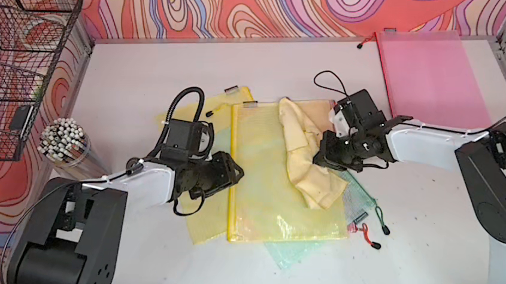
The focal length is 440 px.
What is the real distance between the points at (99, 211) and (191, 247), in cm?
43.7
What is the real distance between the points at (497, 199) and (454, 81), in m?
0.663
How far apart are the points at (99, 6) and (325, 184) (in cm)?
75.6
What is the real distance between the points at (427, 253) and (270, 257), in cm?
31.0
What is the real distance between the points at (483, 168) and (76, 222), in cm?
49.0
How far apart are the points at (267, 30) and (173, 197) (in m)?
0.655
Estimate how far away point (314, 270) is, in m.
0.847
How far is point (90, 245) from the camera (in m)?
0.465
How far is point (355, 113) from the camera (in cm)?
82.3
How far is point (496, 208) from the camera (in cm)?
52.6
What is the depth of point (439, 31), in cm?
126.5
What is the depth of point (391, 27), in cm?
124.4
